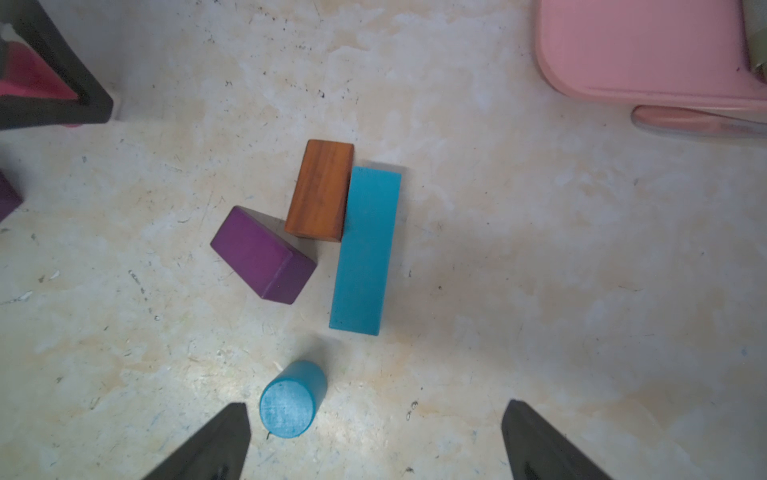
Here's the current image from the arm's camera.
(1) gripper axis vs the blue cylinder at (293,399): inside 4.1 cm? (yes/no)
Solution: no
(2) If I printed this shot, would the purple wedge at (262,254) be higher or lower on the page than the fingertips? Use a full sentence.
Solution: In the shot, the purple wedge at (262,254) appears higher than the fingertips.
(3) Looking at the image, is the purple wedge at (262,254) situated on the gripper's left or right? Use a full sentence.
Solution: In this image, the purple wedge at (262,254) sits on the gripper's left.
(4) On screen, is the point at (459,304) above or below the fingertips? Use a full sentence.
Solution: In the shot, the point at (459,304) is above the fingertips.
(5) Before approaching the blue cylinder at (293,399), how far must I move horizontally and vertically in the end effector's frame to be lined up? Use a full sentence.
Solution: To line the gripper up with the blue cylinder at (293,399) in its own frame, it should move 4.4 cm to the left and 3.4 cm down.
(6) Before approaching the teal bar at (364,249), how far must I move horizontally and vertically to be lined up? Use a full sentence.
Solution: Relative to where the gripper currently aims, the teal bar at (364,249) lies 0.9 cm to the left and 2.1 cm up.
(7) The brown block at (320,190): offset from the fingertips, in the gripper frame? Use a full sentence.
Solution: In the gripper frame, the offset from the fingertips to the brown block at (320,190) is 3.5 cm to the left, 4.9 cm up and 9.2 cm forward.
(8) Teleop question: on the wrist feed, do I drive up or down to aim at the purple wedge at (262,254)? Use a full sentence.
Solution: From the wrist cam's viewpoint, getting the tool on the purple wedge at (262,254) means going up.
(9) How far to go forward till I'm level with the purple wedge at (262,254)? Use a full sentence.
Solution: The purple wedge at (262,254) lies ahead of the gripper tips, along the gripper axis, by 7.3 cm.
